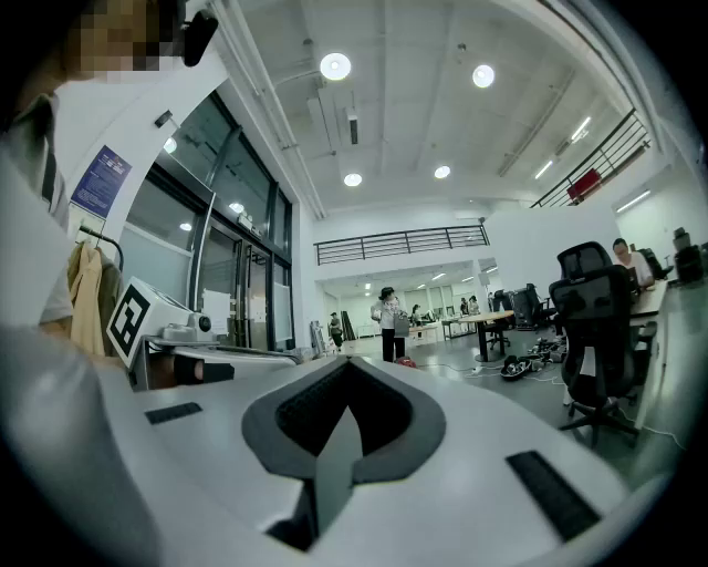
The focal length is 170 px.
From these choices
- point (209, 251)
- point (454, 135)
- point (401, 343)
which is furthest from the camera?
point (454, 135)

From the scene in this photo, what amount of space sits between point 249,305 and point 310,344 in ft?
7.428

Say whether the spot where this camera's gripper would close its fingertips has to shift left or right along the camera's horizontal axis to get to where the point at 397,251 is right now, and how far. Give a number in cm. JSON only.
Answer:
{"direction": "right", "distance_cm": 161.0}

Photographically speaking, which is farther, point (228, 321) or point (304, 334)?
point (304, 334)

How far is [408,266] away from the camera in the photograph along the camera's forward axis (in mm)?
5115

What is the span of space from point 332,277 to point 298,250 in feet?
4.837

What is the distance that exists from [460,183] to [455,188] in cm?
39.5

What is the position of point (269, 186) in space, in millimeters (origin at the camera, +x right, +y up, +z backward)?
(-1996, 2264, -3665)

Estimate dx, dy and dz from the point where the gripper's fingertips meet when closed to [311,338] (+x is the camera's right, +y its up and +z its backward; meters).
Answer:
(-1.009, -1.585, -4.178)

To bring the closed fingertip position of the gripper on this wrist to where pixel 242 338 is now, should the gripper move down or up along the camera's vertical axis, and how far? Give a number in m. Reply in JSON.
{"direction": "down", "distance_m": 0.852}

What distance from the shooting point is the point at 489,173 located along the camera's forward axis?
5054 mm

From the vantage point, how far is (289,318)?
12.788 feet

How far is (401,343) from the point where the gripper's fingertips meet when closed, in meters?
2.984

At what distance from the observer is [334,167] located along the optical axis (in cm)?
492.2

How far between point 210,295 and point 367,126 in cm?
531.9

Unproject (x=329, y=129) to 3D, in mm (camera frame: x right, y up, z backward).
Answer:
(-536, 3943, -3587)

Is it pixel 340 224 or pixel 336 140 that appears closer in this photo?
pixel 336 140

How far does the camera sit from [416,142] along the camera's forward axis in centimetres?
421.2

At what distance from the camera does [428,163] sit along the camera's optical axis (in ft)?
16.244

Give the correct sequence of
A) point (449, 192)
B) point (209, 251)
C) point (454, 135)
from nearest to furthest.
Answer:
point (209, 251)
point (454, 135)
point (449, 192)

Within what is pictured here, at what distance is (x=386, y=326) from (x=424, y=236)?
3.956 m

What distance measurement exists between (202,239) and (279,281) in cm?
235.4

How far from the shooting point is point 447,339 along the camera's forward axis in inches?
182.56

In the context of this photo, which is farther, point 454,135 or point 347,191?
point 347,191

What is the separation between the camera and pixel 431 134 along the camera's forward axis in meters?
3.832

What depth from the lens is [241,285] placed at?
2314mm

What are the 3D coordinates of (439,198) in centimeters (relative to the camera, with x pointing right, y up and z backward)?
(344.5, 298.9, -559.9)
